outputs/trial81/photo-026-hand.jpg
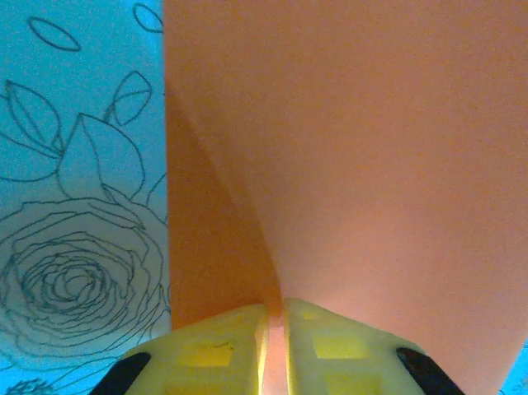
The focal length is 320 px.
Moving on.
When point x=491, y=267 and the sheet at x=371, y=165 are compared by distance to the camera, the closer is the sheet at x=371, y=165.
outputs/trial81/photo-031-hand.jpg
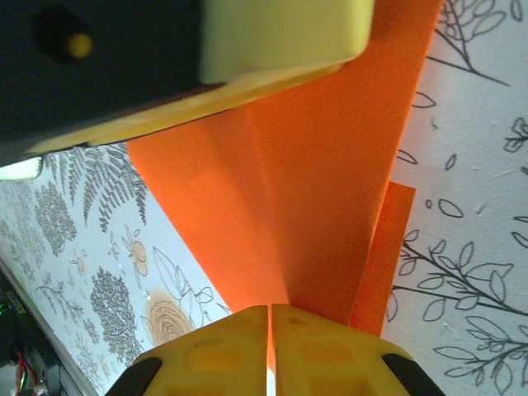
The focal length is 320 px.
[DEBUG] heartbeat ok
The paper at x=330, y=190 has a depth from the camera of 3.2 inches.
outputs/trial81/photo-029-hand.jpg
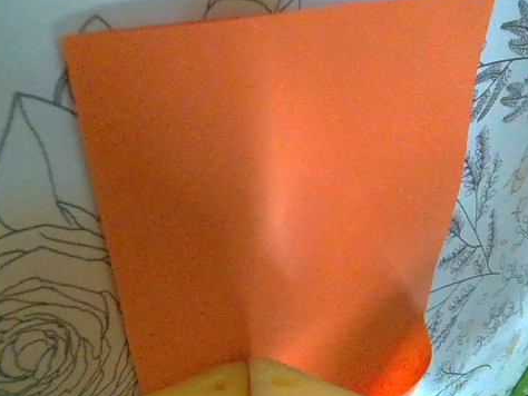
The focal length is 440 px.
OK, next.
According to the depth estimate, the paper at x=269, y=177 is 3.0 inches from the camera.
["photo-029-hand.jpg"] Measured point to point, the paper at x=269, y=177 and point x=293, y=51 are 0.8 inches apart.
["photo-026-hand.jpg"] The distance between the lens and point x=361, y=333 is 2.8 inches.
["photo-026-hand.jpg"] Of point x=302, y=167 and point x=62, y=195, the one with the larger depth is point x=302, y=167.
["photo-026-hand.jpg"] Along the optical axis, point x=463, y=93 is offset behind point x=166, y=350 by 1.1 inches.
